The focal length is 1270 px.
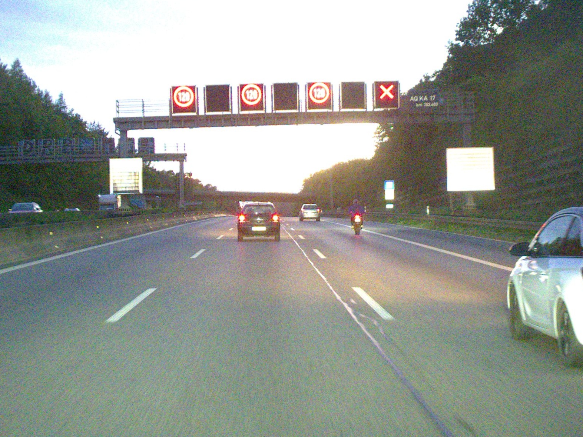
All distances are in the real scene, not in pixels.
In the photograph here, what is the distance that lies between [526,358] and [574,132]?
50885 mm

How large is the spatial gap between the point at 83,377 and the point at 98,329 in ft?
13.3

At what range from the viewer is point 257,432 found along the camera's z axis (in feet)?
27.5

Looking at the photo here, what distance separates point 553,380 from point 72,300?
9947 millimetres

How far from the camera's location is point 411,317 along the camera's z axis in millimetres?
16679

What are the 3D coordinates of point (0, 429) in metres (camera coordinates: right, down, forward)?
(-1.94, 1.40, 8.47)

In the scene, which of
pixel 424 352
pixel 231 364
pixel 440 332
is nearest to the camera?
pixel 231 364

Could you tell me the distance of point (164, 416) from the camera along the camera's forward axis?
29.4 ft

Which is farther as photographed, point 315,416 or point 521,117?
point 521,117

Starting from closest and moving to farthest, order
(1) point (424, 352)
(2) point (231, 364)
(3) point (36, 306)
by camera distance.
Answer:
(2) point (231, 364)
(1) point (424, 352)
(3) point (36, 306)

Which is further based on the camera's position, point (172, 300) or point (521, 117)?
point (521, 117)

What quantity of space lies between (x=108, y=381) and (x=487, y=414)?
11.1 ft

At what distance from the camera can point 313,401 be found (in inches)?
382

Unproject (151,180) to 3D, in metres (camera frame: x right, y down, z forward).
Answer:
(-7.88, -2.10, 71.18)

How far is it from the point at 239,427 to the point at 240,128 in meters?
63.3

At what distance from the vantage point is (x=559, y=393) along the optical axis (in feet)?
33.7

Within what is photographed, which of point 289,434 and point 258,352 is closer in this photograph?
point 289,434

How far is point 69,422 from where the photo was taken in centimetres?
879

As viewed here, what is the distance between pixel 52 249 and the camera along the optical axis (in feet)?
115

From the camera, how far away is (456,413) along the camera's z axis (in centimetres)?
923

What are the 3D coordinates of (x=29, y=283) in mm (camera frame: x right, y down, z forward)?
(-4789, 1188, 23189)

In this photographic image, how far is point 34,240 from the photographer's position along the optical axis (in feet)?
109

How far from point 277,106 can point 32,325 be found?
184 feet
